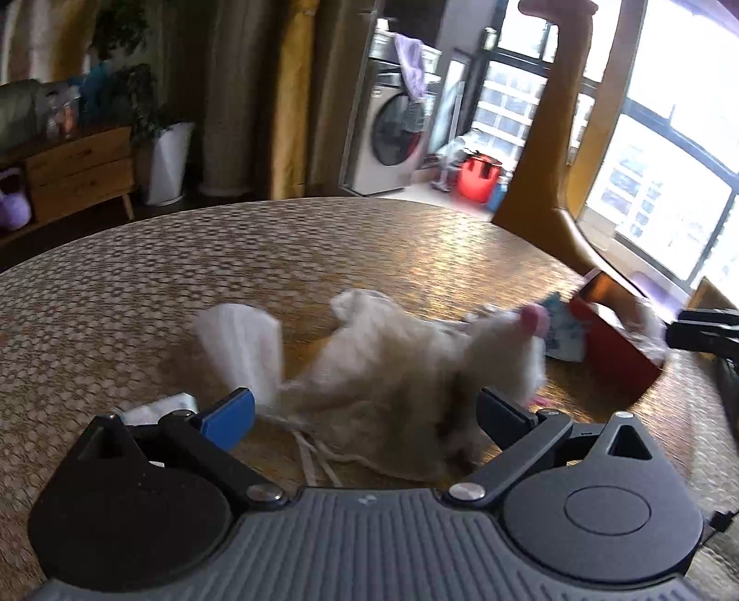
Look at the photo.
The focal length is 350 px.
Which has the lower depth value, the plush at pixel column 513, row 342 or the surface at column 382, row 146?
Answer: plush at pixel column 513, row 342
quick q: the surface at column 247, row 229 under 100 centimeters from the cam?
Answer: yes
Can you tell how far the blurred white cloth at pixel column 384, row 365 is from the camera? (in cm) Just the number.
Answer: 29.7
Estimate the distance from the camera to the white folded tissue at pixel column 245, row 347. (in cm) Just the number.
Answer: 29.5
